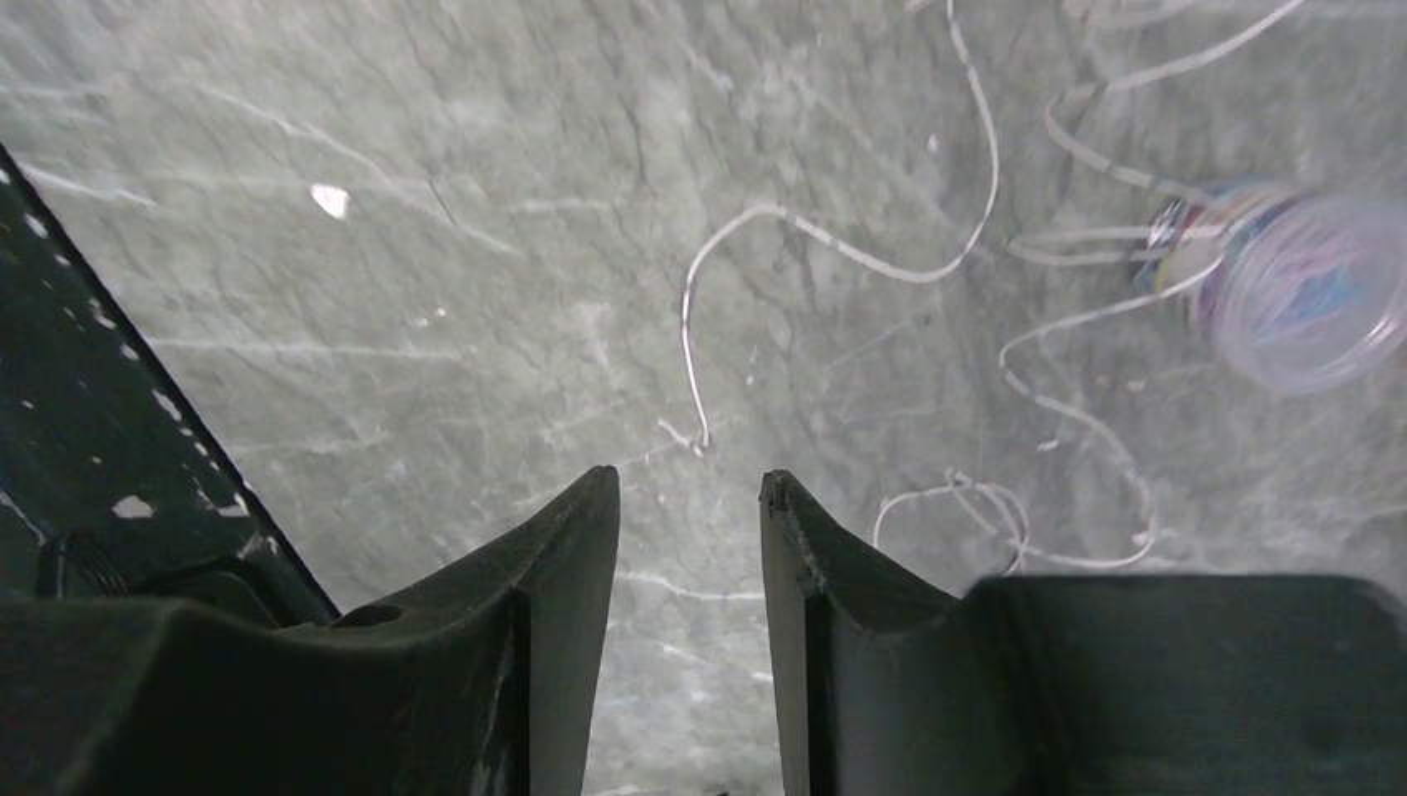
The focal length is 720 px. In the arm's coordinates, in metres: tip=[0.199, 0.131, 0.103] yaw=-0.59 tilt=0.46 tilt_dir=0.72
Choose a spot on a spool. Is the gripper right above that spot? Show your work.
Spool: pixel (1296, 305)
Where the gripper would land: (663, 326)
Error right in the picture ≈ 0.197 m
Error up in the picture ≈ 0.010 m
Picture right, in the arm's axes = (cos(yaw), sin(yaw)) = (cos(-0.59), sin(-0.59)) = (0.831, -0.556)
Picture up, in the arm's axes = (-sin(yaw), cos(yaw)) = (0.556, 0.831)
Move = error right × picture right + error up × picture up = 0.197 × (0.831, -0.556) + 0.010 × (0.556, 0.831) = (0.169, -0.101) m
Goal = tip + move = (0.199, 0.131) + (0.169, -0.101) = (0.368, 0.030) m
Length of the move = √(0.169² + (-0.101)²) = 0.197 m
Lined up (within 0.02 m)? 0.197 ≥ 0.02, so no
